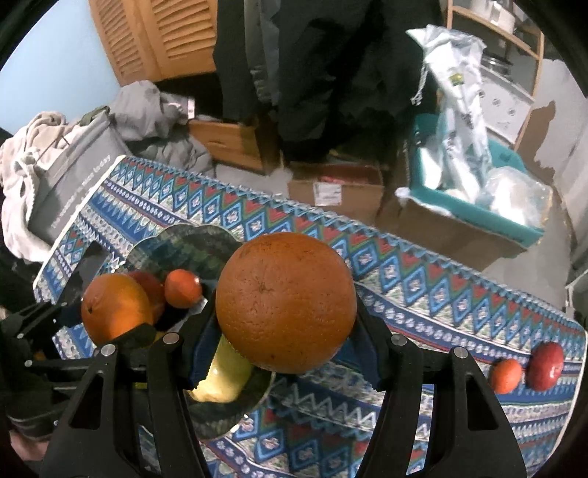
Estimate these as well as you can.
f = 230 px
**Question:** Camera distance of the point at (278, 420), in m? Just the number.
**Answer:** 0.153

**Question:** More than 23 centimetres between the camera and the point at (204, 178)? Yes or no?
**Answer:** yes

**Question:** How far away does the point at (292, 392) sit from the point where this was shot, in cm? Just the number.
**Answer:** 16.7

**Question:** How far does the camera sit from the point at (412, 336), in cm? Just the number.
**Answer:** 19.4

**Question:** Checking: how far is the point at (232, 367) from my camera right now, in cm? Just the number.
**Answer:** 15.8

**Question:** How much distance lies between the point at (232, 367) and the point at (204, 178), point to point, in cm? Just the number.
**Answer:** 27.9

